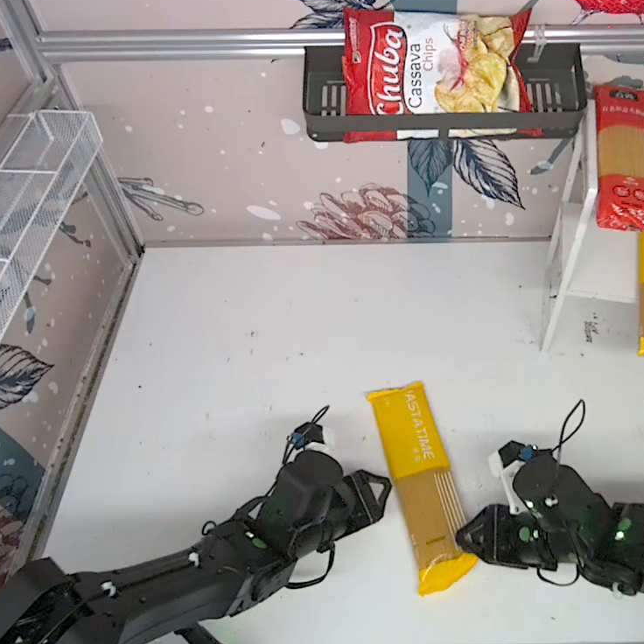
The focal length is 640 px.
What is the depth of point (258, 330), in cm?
110.4
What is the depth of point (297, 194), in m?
1.206
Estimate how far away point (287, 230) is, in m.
1.261
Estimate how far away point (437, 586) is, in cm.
82.3
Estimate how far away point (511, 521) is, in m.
0.760
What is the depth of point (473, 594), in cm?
82.7
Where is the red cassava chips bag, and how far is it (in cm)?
(458, 63), 88.6 cm
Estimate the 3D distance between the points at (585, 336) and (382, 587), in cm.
53.0
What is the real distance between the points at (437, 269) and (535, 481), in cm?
64.0
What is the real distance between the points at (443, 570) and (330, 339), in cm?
42.7
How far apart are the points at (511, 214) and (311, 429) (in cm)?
63.5
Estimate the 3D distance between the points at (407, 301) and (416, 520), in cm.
40.1
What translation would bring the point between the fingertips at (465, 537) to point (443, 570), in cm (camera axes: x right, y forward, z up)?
-2.9, -1.0, -3.8
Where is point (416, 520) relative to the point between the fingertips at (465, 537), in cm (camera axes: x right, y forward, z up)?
-6.4, 3.3, 1.1
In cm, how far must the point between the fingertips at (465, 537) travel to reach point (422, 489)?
9.2
